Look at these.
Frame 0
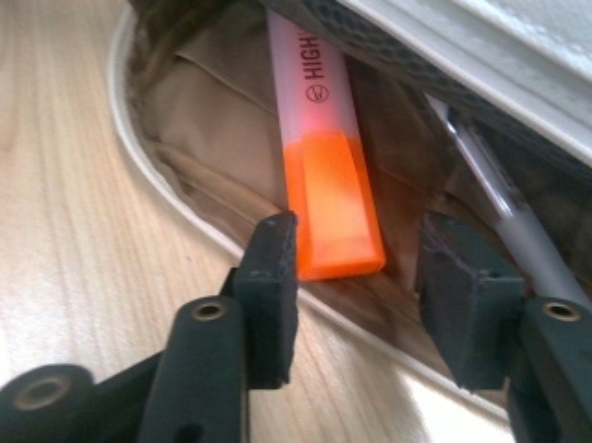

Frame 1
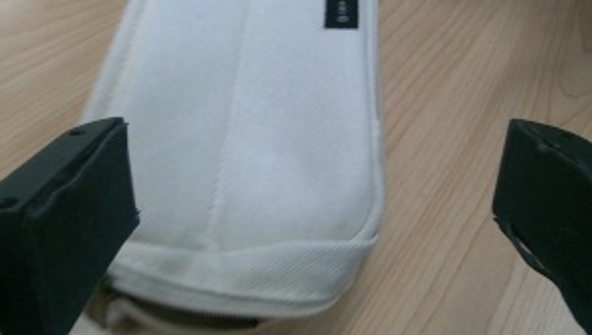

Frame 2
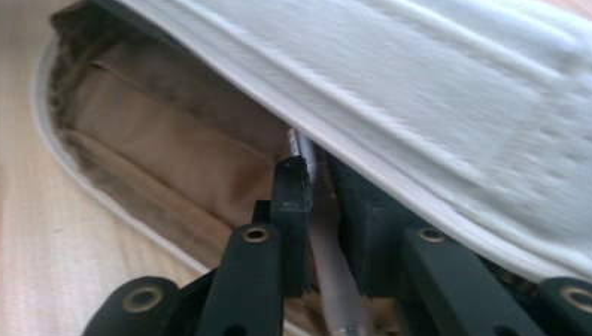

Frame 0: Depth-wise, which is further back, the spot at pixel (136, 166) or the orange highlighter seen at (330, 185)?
spot at pixel (136, 166)
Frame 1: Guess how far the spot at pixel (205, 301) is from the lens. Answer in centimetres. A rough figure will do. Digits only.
12
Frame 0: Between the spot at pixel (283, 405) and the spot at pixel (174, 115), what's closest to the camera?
spot at pixel (283, 405)
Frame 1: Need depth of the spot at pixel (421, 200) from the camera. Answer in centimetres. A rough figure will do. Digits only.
19
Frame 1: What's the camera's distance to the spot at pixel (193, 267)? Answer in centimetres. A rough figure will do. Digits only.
12
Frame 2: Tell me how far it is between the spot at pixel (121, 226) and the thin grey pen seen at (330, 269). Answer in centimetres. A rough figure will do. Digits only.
9
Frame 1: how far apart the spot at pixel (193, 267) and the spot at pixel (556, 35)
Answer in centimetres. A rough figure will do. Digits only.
25
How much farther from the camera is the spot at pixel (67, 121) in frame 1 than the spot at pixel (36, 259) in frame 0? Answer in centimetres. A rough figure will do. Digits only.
5
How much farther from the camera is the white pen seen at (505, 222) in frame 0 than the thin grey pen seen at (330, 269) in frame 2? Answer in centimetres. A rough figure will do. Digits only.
3
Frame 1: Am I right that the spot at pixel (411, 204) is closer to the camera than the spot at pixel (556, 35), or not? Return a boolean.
True
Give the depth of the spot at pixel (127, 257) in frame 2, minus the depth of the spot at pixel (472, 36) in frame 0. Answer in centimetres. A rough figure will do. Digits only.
5
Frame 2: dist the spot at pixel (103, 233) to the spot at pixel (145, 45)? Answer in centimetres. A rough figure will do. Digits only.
10
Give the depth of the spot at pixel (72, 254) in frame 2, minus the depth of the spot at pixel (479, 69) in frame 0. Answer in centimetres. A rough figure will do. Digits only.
5
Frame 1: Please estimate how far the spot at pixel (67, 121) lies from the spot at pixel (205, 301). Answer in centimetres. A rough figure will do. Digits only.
11
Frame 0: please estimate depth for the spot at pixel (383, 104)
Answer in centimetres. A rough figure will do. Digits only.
15
